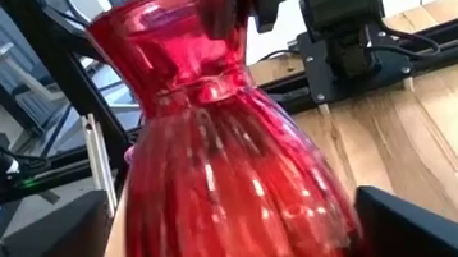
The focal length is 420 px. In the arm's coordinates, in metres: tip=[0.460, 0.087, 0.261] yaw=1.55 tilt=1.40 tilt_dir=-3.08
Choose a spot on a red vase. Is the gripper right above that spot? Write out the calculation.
Red vase: pixel (243, 225)
Going straight down, the gripper lands: below the picture
Gap right in the picture ≈ 0.008 m
Gap up in the picture ≈ -0.033 m (measured in the arm's xy plane; from this camera angle, the point appears above the landing spot)
Picture right, in the arm's axes = (cos(yaw), sin(yaw)) = (cos(1.55), sin(1.55)) = (0.021, 1.000)
Picture up, in the arm's axes = (-sin(yaw), cos(yaw)) = (-1.000, 0.021)
Move = gap right × picture right + gap up × picture up = 0.008 × (0.021, 1.000) + (-0.033) × (-1.000, 0.021) = (0.033, 0.007) m
Goal = tip + move = (0.460, 0.087) + (0.033, 0.007) = (0.493, 0.094) m
Length of the move = √(0.033² + 0.007²) = 0.034 m
Lined up (within 0.02 m)? 0.034 ≥ 0.02, so no
